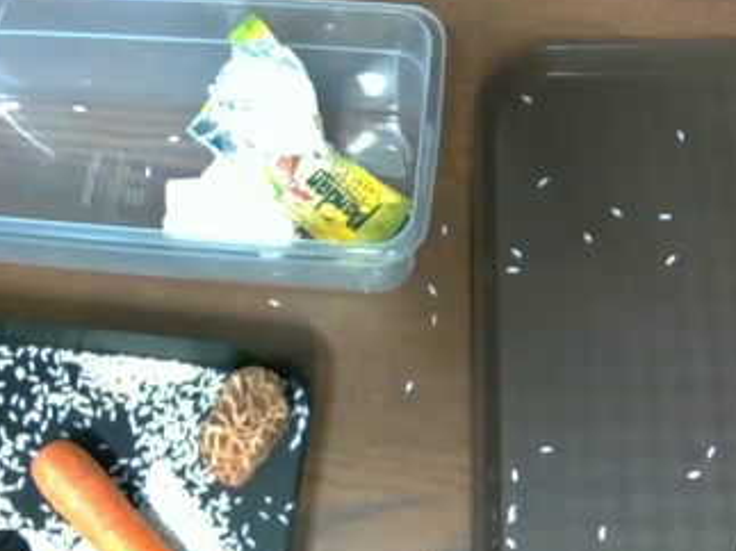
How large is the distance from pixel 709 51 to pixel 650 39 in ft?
0.117

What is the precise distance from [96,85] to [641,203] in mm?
340

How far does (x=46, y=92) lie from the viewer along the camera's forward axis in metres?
0.481

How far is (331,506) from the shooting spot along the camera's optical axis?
39.4 centimetres

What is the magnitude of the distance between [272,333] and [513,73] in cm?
21.5

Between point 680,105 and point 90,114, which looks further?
point 90,114

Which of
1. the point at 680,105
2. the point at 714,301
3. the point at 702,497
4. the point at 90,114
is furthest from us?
the point at 90,114

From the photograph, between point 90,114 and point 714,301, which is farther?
point 90,114

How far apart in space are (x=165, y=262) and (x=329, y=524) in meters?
0.168

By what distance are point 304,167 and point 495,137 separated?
0.384 ft

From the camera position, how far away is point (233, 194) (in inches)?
17.04

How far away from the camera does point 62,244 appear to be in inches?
15.33

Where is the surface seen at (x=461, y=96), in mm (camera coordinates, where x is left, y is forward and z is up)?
(-58, 459, 110)

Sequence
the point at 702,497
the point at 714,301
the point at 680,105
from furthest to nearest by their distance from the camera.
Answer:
1. the point at 680,105
2. the point at 714,301
3. the point at 702,497

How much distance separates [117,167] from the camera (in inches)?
18.23

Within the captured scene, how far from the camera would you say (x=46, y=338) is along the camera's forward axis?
0.433 metres

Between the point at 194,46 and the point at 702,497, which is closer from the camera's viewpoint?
the point at 702,497

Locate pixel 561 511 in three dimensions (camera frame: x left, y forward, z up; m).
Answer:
(-0.102, 0.380, -0.124)

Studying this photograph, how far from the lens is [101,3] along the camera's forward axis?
0.391 m

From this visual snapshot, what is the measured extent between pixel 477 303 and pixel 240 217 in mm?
144

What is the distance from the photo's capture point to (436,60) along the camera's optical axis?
362mm

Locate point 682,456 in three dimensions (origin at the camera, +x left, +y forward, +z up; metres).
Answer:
(-0.166, 0.382, -0.096)

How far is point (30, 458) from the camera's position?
414mm
